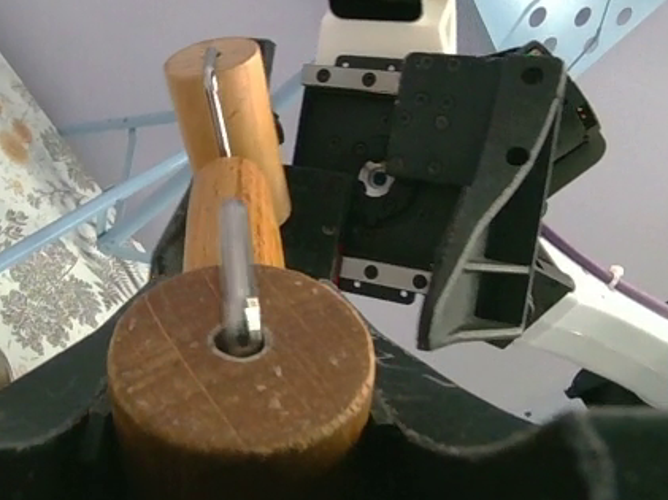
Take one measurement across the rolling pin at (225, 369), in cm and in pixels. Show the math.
Physical span: about 3.2 cm
Edge pixels: (107, 369), (373, 369)
Span in pixels = 373 - 107 = 266 px
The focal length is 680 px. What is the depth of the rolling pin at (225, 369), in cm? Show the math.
Distance from the camera = focal length * physical span / span in pixels = 680 * 3.2 / 266 = 8.2 cm
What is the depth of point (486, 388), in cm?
85.2
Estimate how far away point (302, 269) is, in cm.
28.4
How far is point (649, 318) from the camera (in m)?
0.44
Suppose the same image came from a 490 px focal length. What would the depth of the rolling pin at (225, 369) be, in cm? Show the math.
Distance from the camera = focal length * physical span / span in pixels = 490 * 3.2 / 266 = 5.9 cm
